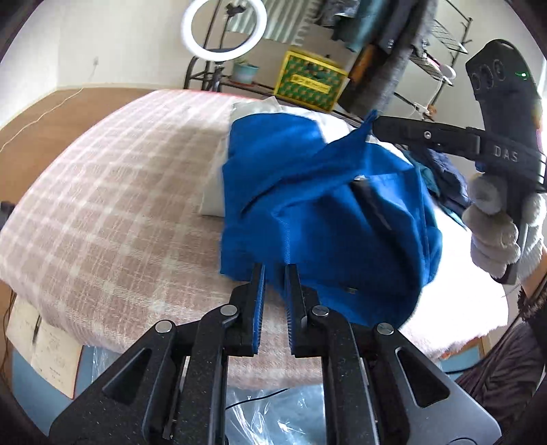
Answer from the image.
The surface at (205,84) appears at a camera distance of 111.8 centimeters.
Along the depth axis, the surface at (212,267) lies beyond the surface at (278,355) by 4.8 centimeters.
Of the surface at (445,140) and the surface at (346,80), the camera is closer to the surface at (445,140).
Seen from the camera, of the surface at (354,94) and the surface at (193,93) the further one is the surface at (354,94).
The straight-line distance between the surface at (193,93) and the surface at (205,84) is 77.7 centimeters.
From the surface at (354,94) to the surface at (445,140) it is 108.8 centimeters.
